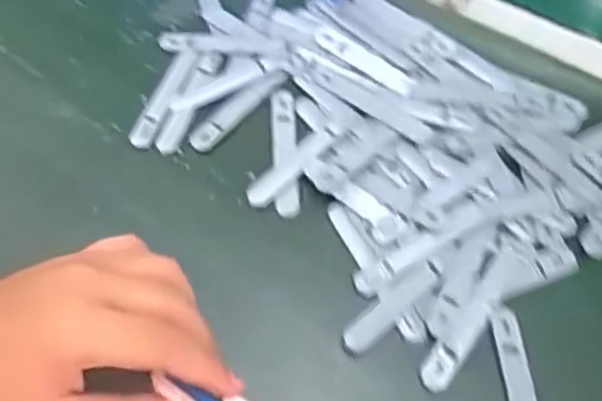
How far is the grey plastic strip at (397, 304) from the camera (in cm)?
39.7
